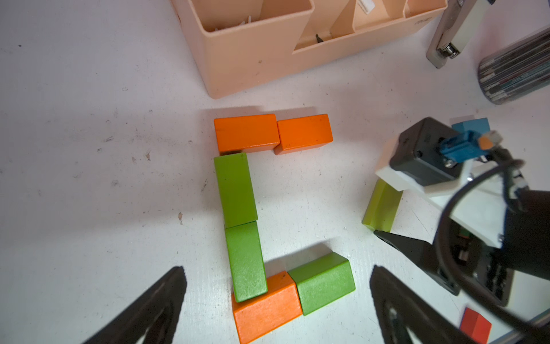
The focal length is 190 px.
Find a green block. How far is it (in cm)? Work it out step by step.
Pixel: (323, 278)
Edges: (298, 292), (351, 269)
Size in pixels = √((351 − 298)² + (292 − 269)²) = 58 px
Real size ≈ 5.8 cm
Distance = focal length × real size ÷ size in pixels = 190 × 5.8 ÷ 58 = 19.0 cm
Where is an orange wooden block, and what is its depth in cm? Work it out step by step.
Pixel: (304, 133)
Edges: (299, 118), (304, 149)
Size in pixels = √((304 − 299)² + (149 − 118)²) = 31 px
Real size ≈ 3.0 cm
Distance = focal length × real size ÷ size in pixels = 190 × 3.0 ÷ 31 = 18.4 cm
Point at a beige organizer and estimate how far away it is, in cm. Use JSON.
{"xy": [245, 55], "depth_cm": 15.0}
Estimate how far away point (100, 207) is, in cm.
16.6
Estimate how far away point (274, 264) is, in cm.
20.0
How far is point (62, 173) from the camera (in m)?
0.161
